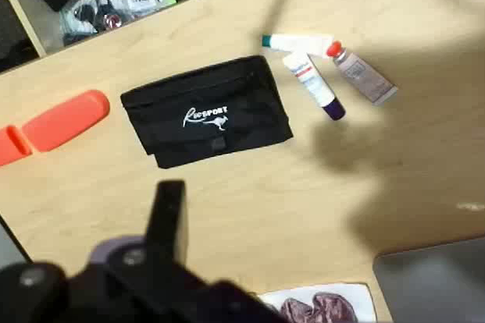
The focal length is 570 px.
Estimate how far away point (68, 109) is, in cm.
65.7
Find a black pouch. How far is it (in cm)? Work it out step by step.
Location: (208, 113)
Endpoints: (136, 131), (278, 95)
Apparent size = √((278 − 136)² + (131 − 95)²) = 146 px
True size ≈ 16.6 cm
Distance = focal length × true size ÷ apparent size = 570 × 16.6 ÷ 146 = 64.8 cm
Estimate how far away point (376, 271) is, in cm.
68.0
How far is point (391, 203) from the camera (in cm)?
64.4
